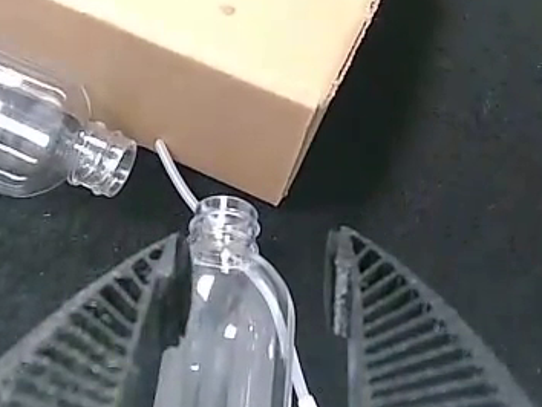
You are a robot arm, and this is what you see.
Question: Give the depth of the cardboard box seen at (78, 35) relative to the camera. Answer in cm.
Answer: 18.1 centimeters

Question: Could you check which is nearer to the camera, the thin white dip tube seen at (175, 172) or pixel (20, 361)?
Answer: pixel (20, 361)

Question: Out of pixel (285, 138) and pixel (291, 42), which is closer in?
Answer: pixel (285, 138)

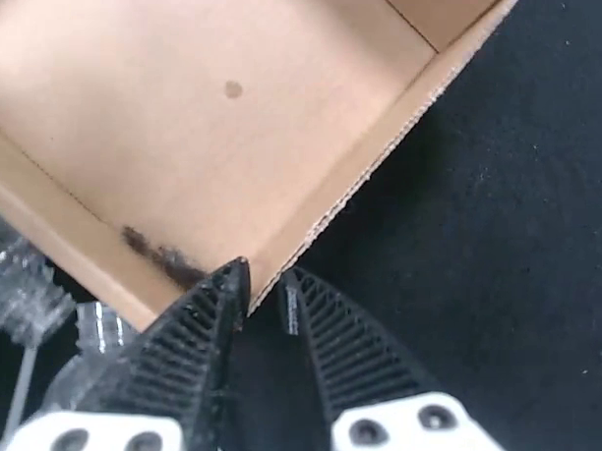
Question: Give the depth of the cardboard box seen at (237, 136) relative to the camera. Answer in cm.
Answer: 18.0 centimeters

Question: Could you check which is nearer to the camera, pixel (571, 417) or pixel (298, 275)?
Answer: pixel (298, 275)

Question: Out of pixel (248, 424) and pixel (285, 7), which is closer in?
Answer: pixel (248, 424)

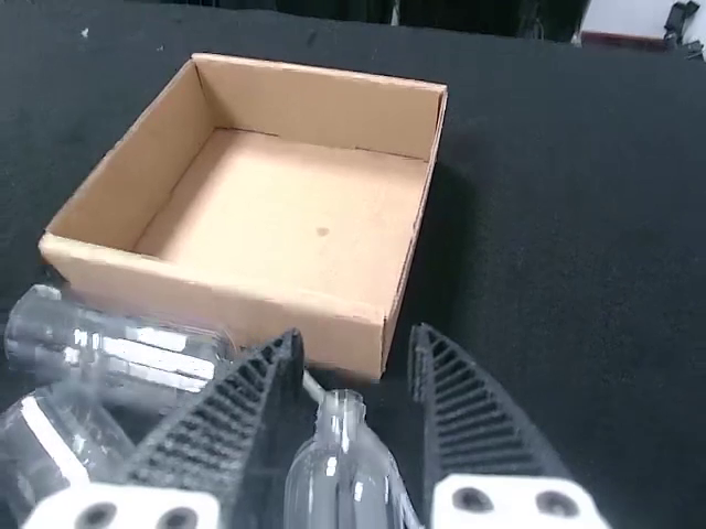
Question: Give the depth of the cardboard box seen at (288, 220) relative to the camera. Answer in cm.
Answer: 26.6 centimeters

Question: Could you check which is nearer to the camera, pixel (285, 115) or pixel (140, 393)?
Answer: pixel (140, 393)

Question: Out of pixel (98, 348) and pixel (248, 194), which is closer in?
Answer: pixel (98, 348)

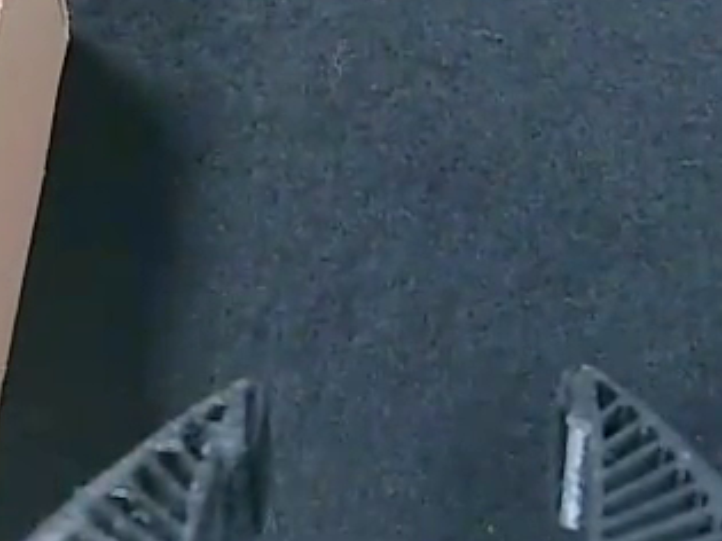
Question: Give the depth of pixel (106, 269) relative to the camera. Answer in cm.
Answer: 20.1 centimeters

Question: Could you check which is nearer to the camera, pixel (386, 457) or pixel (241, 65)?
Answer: pixel (386, 457)

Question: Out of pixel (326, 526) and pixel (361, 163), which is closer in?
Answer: pixel (326, 526)

